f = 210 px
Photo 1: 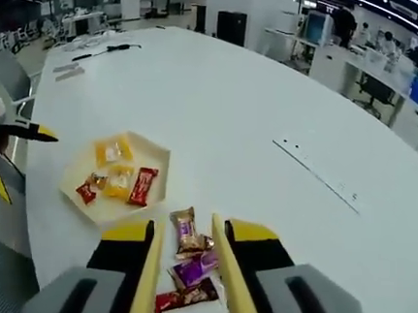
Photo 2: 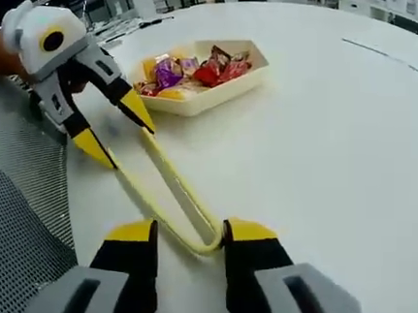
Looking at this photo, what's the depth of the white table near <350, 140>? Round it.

16 centimetres

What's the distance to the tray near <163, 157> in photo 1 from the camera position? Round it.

40 centimetres

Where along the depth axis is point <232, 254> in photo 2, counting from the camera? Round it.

8 centimetres

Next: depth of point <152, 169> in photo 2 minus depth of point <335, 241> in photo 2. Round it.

7 centimetres

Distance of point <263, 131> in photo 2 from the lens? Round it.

19 centimetres

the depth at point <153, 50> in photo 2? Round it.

48 centimetres

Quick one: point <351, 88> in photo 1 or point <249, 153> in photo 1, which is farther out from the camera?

Point <351, 88> in photo 1

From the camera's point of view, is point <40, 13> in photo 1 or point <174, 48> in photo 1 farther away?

Point <40, 13> in photo 1

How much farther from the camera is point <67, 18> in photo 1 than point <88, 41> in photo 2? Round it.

313 centimetres

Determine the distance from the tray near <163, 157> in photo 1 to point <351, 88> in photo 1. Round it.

298 centimetres

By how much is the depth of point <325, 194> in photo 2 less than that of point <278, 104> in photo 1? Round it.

53 centimetres

